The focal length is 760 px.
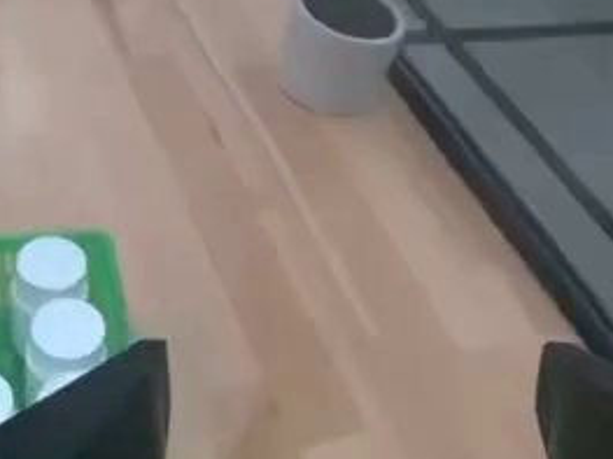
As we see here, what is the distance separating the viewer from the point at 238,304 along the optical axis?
19.54 inches

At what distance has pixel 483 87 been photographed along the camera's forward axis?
2520 millimetres

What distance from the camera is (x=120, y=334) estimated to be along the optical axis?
40.7 cm

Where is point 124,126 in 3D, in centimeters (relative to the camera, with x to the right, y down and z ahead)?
(-14.0, -7.8, 57.8)

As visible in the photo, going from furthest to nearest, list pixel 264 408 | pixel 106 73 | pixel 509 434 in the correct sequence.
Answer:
1. pixel 106 73
2. pixel 509 434
3. pixel 264 408

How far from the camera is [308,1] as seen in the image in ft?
2.092

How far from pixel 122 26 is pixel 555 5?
2731 millimetres

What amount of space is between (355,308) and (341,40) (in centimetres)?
22.2

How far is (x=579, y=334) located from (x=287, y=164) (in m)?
0.255

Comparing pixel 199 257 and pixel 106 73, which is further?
pixel 106 73

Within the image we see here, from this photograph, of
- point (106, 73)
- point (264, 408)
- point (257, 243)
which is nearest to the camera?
point (264, 408)

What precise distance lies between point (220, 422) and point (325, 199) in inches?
8.40

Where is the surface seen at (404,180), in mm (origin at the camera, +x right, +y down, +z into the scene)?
(79, -39, 626)

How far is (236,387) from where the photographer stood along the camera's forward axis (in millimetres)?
452

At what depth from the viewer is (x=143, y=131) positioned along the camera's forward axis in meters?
0.582

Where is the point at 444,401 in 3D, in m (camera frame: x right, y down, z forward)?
(0.089, 0.112, 0.489)

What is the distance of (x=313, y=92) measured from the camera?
64.6 centimetres

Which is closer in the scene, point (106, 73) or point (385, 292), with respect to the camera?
point (385, 292)

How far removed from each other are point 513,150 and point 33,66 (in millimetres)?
1927

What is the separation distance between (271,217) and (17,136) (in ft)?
0.632

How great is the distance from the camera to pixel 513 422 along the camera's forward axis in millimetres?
493

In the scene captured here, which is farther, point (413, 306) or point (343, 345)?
point (413, 306)

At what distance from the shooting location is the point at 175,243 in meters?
0.515
